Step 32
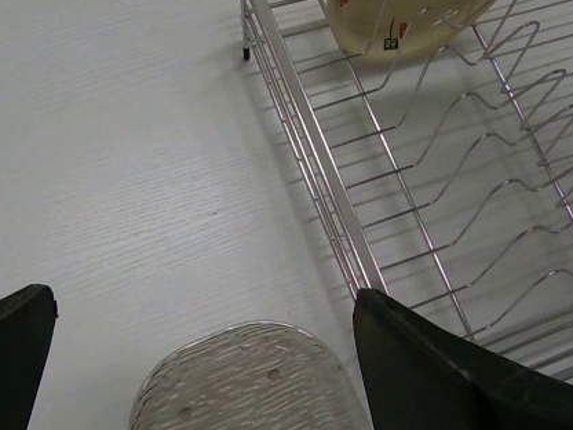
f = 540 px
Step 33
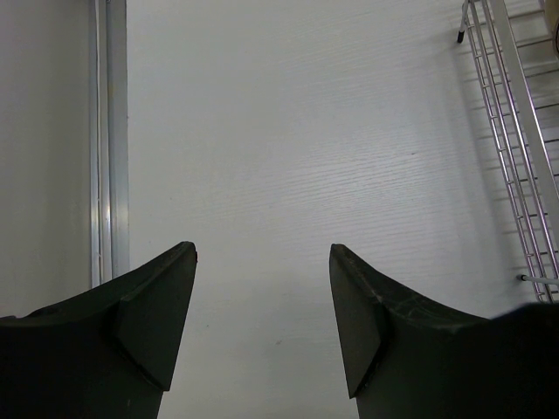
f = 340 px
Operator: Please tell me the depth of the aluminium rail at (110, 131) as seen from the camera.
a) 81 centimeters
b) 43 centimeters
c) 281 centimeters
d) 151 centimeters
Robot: b
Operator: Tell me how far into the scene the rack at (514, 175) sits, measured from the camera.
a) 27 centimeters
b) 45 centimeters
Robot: a
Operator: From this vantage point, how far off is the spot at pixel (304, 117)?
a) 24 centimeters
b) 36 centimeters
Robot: b
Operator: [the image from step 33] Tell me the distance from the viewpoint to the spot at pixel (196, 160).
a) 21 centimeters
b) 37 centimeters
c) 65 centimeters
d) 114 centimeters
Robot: b
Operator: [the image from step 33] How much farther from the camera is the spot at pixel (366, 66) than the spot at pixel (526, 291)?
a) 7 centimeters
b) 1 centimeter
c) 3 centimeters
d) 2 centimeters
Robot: a
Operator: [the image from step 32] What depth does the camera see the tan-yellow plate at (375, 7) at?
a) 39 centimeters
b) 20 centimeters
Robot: a
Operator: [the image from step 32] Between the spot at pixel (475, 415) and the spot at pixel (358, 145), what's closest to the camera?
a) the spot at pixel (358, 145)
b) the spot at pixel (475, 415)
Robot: b
